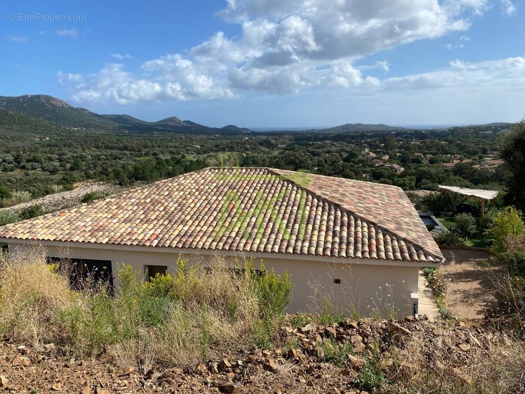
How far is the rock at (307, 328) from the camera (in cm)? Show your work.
Endpoints: (299, 332), (314, 325)
True size ≈ 19.7 cm
Size in pixels = √((314 - 299)² + (332 - 325)²) = 17 px
Focal length ≈ 350 px
Distance = focal length · true size / size in pixels = 350 · 19.7 / 17 = 405.6 cm
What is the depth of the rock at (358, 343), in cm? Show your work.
Endpoints: (357, 335), (357, 352)
True size ≈ 20.0 cm
Size in pixels = 352 - 335 = 17 px
Distance = focal length · true size / size in pixels = 350 · 20.0 / 17 = 411.8 cm
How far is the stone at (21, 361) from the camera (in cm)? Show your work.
Endpoints: (12, 361), (30, 361)
True size ≈ 18.9 cm
Size in pixels = 30 - 12 = 18 px
Distance = focal length · true size / size in pixels = 350 · 18.9 / 18 = 367.5 cm
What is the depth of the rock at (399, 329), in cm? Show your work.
Endpoints: (389, 324), (410, 334)
True size ≈ 27.7 cm
Size in pixels = √((410 - 389)² + (334 - 324)²) = 23 px
Distance = focal length · true size / size in pixels = 350 · 27.7 / 23 = 421.5 cm
